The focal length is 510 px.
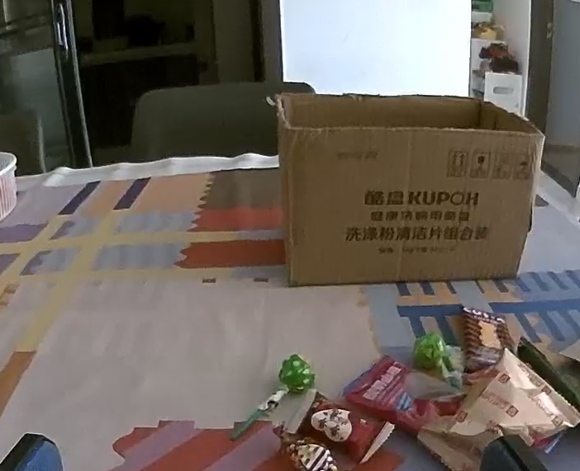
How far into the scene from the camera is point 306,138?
15.58 inches

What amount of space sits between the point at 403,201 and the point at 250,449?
0.784ft

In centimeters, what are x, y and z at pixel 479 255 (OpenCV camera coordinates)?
(17.5, 1.5, 44.8)

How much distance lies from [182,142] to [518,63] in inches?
130.41

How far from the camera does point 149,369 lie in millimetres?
358

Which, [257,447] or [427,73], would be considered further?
[427,73]

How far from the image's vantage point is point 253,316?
0.42 meters

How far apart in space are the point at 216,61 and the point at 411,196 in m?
1.47

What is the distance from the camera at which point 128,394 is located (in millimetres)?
332

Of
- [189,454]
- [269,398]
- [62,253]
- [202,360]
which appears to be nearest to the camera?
[189,454]

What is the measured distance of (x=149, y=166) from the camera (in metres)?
0.84

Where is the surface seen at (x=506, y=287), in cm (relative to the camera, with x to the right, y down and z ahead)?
(20.6, 4.5, 45.0)

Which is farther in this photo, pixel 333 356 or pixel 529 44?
pixel 529 44

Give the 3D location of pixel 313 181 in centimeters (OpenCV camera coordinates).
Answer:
(1.9, -4.4, 41.1)

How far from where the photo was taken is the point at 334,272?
45.2 centimetres

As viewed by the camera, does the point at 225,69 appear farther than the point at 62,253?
Yes

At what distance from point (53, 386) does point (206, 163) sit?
0.55 m

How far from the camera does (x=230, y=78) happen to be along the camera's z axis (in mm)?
1701

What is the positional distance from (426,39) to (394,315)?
1300 mm

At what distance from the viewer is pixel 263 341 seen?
0.39m

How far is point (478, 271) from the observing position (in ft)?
1.50

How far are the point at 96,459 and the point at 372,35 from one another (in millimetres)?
1456

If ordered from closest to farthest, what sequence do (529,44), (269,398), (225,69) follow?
(269,398)
(225,69)
(529,44)
